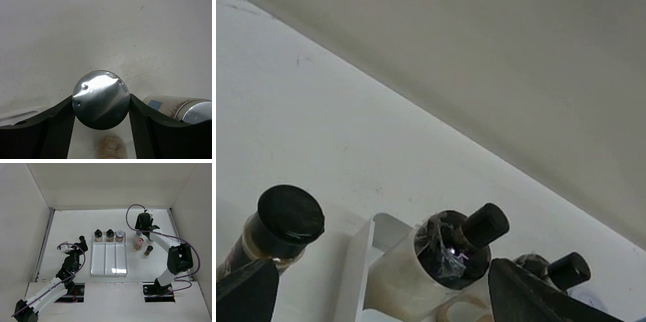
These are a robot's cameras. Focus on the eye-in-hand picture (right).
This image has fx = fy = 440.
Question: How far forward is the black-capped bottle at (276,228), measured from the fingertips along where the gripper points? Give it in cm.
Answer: 7.1

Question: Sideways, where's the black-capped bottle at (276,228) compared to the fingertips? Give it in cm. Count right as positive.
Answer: -6.1

